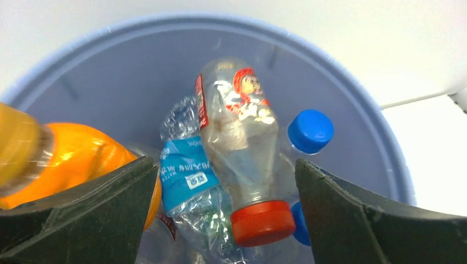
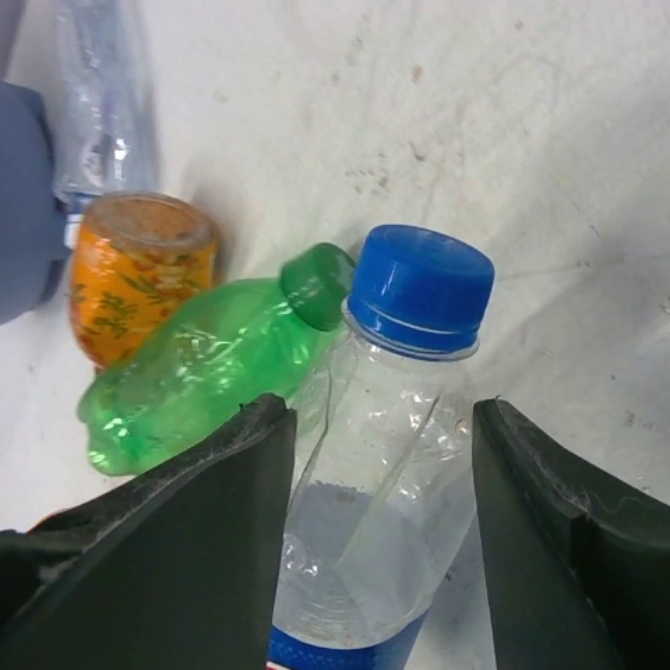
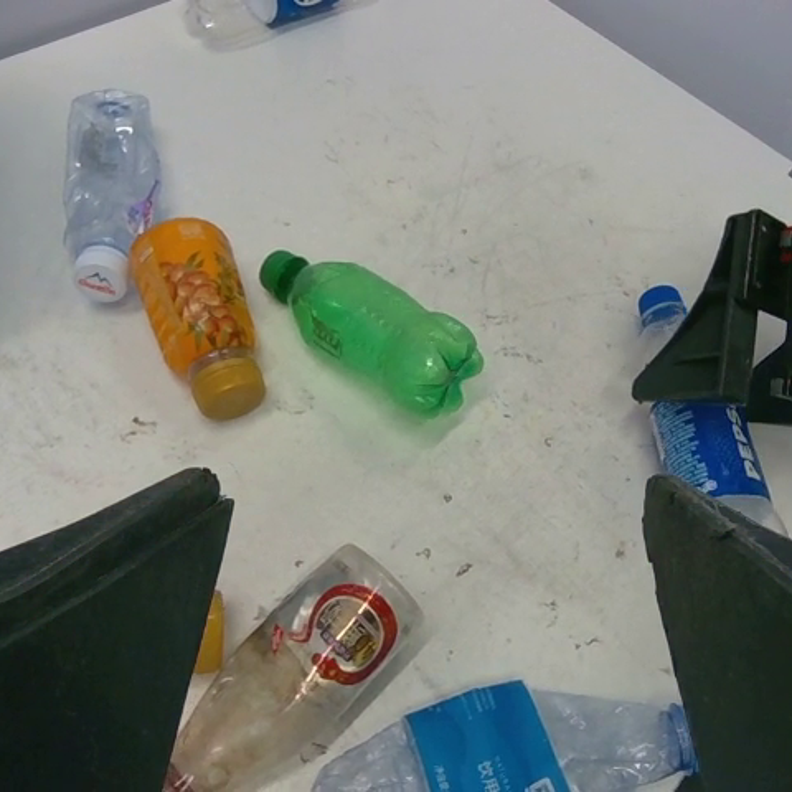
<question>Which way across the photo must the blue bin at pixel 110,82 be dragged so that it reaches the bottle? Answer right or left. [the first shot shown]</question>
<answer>right</answer>
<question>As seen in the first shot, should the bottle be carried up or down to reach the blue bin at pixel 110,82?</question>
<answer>up</answer>
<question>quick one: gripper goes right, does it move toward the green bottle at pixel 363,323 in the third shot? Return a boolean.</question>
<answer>false</answer>
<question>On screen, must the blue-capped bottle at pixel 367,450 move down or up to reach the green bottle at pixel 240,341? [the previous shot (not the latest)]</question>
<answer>up</answer>
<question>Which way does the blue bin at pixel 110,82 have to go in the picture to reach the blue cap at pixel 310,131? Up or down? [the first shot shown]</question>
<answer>down</answer>
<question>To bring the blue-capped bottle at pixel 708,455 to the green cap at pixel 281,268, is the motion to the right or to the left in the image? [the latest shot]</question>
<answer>left</answer>
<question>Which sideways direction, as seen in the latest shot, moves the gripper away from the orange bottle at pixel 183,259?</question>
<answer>right</answer>
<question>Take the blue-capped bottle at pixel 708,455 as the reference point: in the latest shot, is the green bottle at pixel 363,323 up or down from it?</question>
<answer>up</answer>
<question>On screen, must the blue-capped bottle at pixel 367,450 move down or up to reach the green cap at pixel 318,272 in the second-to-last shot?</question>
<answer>up</answer>
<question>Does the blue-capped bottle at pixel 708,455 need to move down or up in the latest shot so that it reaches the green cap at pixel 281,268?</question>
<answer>up</answer>
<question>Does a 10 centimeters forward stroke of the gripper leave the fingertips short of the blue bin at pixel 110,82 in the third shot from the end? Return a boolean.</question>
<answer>false</answer>
